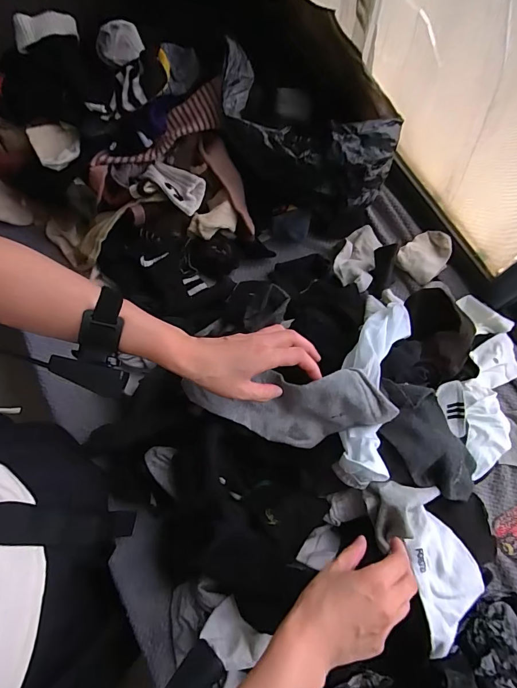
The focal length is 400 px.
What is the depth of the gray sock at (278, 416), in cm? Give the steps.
Opposite edges: (206, 410), (396, 406)
Physical span ≈ 22.6 cm
Apparent span = √((396 - 206)² + (410 - 406)²) = 190 px
Distance from the camera = focal length · physical span / apparent span = 400 · 22.6 / 190 = 47.6 cm
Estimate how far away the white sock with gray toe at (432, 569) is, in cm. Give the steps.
Opposite edges: (372, 484), (449, 651)
Physical span ≈ 20.7 cm
Apparent span = √((449 - 372)² + (651 - 484)²) = 184 px
Distance from the camera = focal length · physical span / apparent span = 400 · 20.7 / 184 = 45.0 cm
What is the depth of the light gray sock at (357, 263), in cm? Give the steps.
Opposite edges: (368, 225), (344, 286)
Physical span ≈ 11.4 cm
Apparent span = √((368 - 344)² + (286 - 225)²) = 66 px
Distance from the camera = focal length · physical span / apparent span = 400 · 11.4 / 66 = 69.1 cm
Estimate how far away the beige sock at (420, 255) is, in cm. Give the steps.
Opposite edges: (406, 273), (446, 234)
Physical span ≈ 10.0 cm
Apparent span = √((446 - 406)² + (273 - 234)²) = 56 px
Distance from the camera = focal length · physical span / apparent span = 400 · 10.0 / 56 = 71.4 cm
